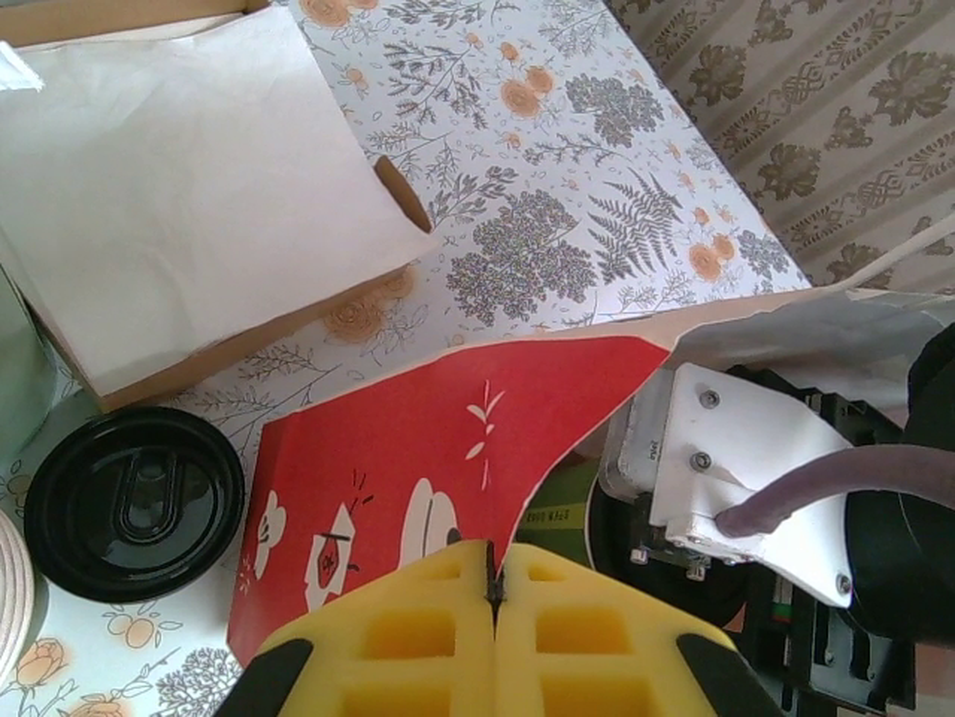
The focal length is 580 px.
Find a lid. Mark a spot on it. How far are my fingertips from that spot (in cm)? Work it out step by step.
Where the fingertips would meet: pixel (493, 572), depth ~ 9.4 cm
Lid: pixel (135, 504), depth ~ 28.3 cm
Forward = object depth - fingertip depth = 28.3 - 9.4 = 18.9 cm
Right of the fingertips ~ -17.3 cm
Down from the fingertips ~ 3.7 cm
Straight-line distance = sqrt(forward**2 + right**2 + down**2) = sqrt(18.9**2 + (-17.3)**2 + 3.7**2) = 25.9 cm
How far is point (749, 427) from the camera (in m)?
0.175
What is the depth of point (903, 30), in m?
0.542
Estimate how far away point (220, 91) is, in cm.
34.8
